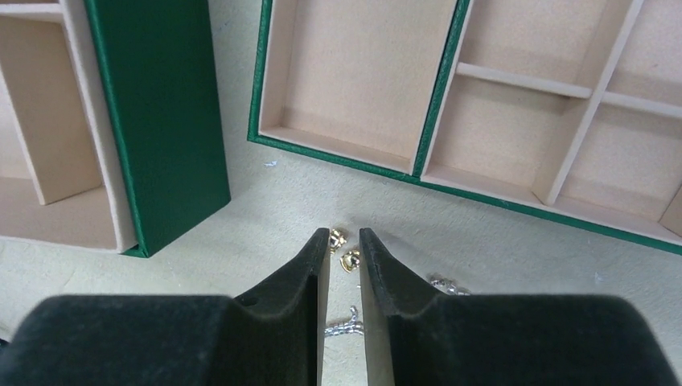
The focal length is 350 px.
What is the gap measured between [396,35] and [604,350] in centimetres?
12.6

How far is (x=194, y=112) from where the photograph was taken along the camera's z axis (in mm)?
143

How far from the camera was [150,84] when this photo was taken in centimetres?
11.9

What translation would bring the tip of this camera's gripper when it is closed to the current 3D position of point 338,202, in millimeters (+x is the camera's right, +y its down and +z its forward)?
(-3, -14, 16)

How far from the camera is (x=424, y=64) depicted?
0.435ft

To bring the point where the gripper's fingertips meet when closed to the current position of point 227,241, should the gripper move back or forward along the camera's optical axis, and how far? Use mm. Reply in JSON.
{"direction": "forward", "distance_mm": 38}

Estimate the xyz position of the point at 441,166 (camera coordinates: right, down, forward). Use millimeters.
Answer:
(39, -13, 143)

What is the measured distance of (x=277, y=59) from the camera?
0.439 ft

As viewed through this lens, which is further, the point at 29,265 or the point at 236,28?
the point at 29,265

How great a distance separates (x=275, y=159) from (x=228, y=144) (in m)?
0.03

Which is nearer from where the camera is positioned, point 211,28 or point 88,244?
point 88,244

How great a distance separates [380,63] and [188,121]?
8.0 centimetres

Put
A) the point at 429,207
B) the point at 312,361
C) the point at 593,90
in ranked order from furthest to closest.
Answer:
the point at 429,207
the point at 593,90
the point at 312,361

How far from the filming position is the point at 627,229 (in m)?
0.12

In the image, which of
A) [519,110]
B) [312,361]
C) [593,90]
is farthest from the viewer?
[519,110]

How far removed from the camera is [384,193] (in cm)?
15.9

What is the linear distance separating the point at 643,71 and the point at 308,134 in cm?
12.3

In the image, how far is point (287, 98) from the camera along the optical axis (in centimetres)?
14.8

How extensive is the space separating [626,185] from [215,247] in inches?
7.49

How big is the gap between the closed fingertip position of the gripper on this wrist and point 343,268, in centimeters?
3.4

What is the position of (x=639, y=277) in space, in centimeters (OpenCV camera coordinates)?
(12.5, 3.3, 14.7)

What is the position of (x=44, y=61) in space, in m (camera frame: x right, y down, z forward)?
(-0.133, -0.060, 0.151)

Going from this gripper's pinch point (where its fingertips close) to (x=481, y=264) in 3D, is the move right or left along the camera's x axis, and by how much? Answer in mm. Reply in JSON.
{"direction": "right", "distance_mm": 63}

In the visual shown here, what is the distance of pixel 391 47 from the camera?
0.436ft

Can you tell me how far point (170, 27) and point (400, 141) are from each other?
0.10 meters

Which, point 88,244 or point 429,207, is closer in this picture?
point 88,244

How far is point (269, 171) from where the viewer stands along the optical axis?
0.17 metres
